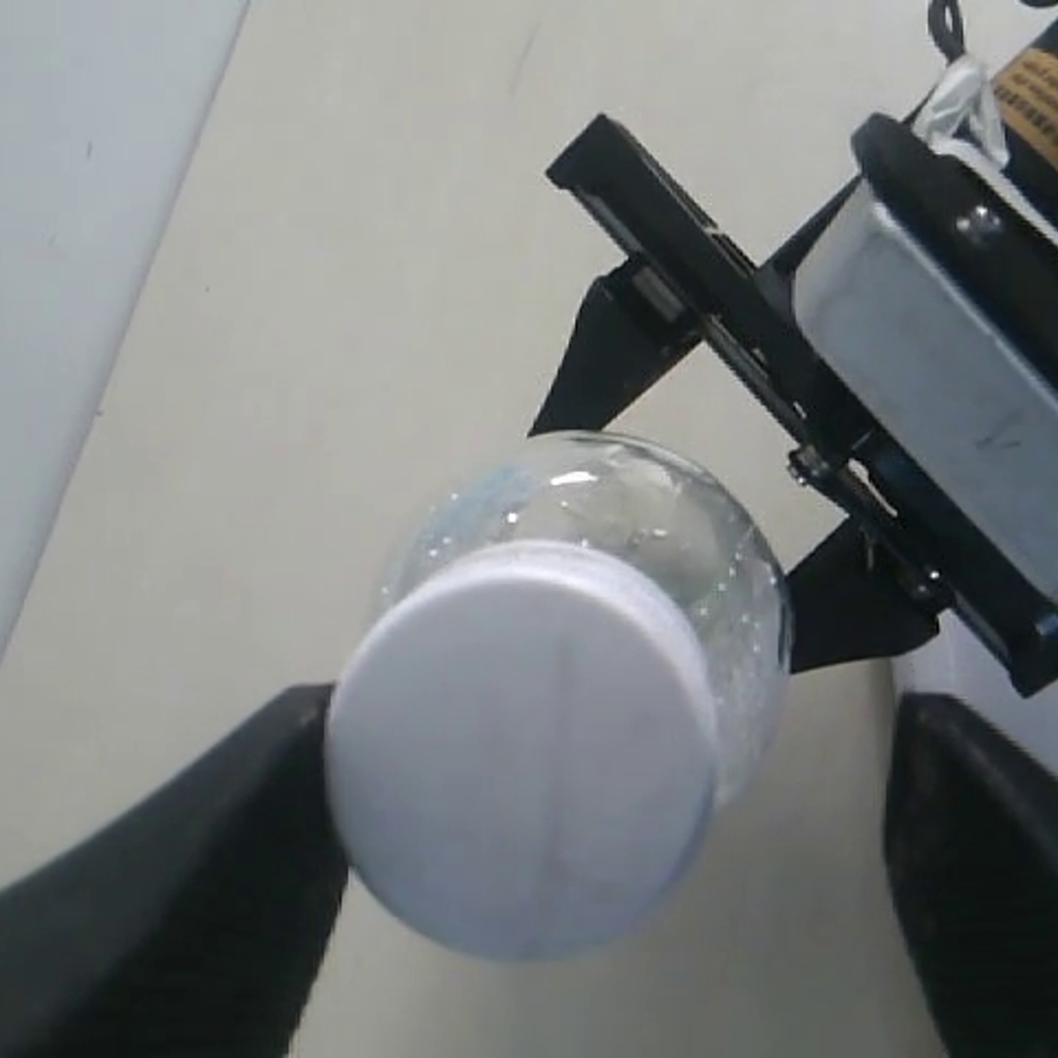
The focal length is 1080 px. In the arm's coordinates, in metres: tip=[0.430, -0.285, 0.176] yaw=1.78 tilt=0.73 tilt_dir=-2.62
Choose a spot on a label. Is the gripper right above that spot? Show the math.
Label: at (1056, 109)
Going straight down, the gripper lands at: (633, 770)
Gap right in the image: about 0.066 m
Gap up in the image: about 0.127 m
Image right, in the arm's axes = (cos(yaw), sin(yaw)) = (cos(1.78), sin(1.78)) = (-0.208, 0.978)
Image up, in the arm's axes = (-sin(yaw), cos(yaw)) = (-0.978, -0.208)
Move = gap right * image right + gap up * image up = 0.066 * (-0.208, 0.978) + 0.127 * (-0.978, -0.208) = (-0.138, 0.038) m
New position = tip + move = (0.430, -0.285) + (-0.138, 0.038) = (0.292, -0.247) m
Distance to move = sqrt((-0.138)^2 + 0.038^2) = 0.143 m
Lined up (within 0.02 m)? 0.143 >= 0.02, so no
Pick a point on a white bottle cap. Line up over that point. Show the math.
White bottle cap: at (523, 732)
Going straight down, the gripper lands at: (633, 770)
Gap right in the image: about -0.005 m
Gap up in the image: about 0.002 m
Image right, in the arm's axes = (cos(yaw), sin(yaw)) = (cos(1.78), sin(1.78)) = (-0.208, 0.978)
Image up, in the arm's axes = (-sin(yaw), cos(yaw)) = (-0.978, -0.208)
Move = gap right * image right + gap up * image up = -0.005 * (-0.208, 0.978) + 0.002 * (-0.978, -0.208) = (-0.001, -0.005) m
New position = tip + move = (0.430, -0.285) + (-0.001, -0.005) = (0.429, -0.290) m
Distance to move = sqrt((-0.001)^2 + (-0.005)^2) = 0.005 m
Lined up already (within 0.02 m)? 0.005 < 0.02, so yes
